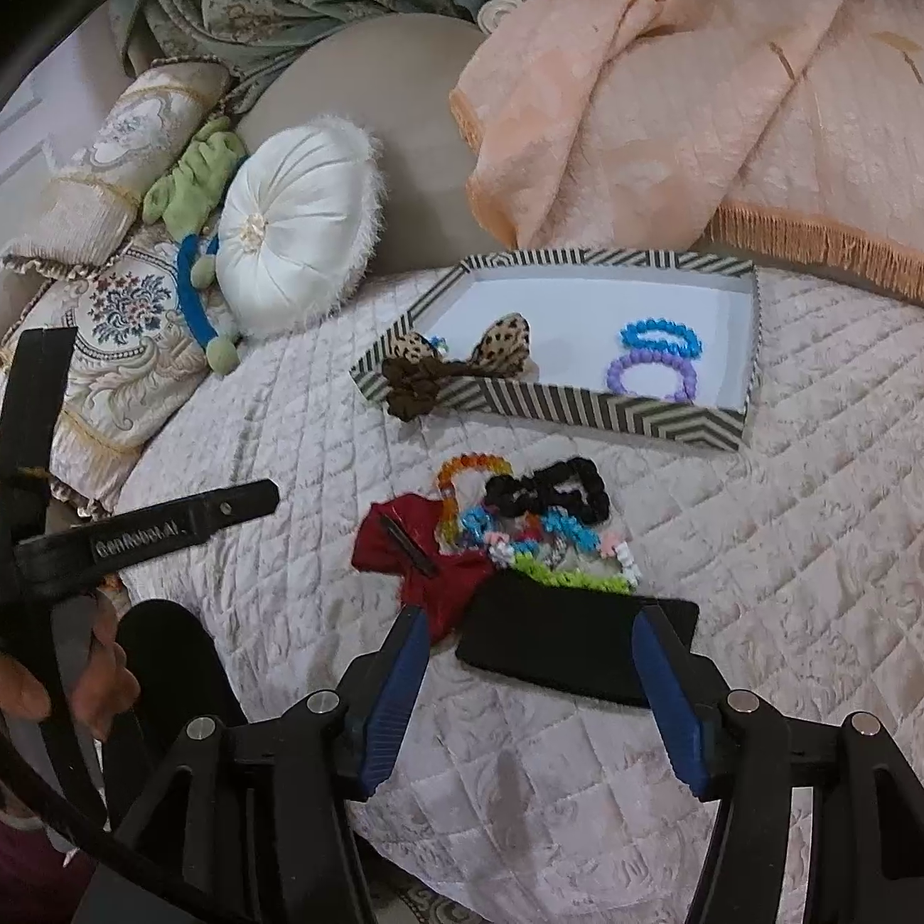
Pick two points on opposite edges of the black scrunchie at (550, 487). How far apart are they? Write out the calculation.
Physical span ~ 7.0 cm
Edges: (486, 483), (607, 494)
Span in pixels = sqrt((607 - 486)**2 + (494 - 483)**2) = 121 px
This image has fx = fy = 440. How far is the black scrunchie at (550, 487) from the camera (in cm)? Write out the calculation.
Depth = focal length * physical span / span in pixels = 440 * 7.0 / 121 = 25.5 cm
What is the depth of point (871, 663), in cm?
15.6
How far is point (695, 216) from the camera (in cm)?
36.7
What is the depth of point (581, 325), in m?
0.375
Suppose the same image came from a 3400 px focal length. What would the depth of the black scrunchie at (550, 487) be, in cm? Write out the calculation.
Depth = focal length * physical span / span in pixels = 3400 * 7.0 / 121 = 196.7 cm
